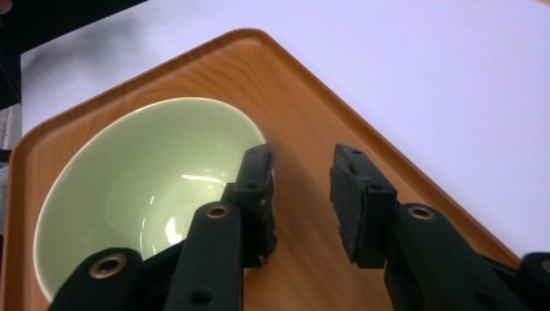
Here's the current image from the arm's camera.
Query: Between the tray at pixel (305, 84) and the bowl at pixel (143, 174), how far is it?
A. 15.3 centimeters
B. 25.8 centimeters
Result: A.
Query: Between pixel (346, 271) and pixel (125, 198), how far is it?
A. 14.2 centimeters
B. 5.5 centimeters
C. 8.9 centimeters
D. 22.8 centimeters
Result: A.
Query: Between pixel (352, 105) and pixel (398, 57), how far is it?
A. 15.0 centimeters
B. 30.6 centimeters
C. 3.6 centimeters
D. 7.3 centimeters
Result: D.
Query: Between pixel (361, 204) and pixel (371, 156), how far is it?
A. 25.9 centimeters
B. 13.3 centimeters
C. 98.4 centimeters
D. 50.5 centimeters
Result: B.
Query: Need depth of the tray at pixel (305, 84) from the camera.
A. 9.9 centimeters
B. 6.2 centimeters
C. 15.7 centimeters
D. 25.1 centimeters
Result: D.
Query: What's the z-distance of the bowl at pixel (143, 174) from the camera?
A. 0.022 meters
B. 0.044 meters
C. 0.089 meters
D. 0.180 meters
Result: D.
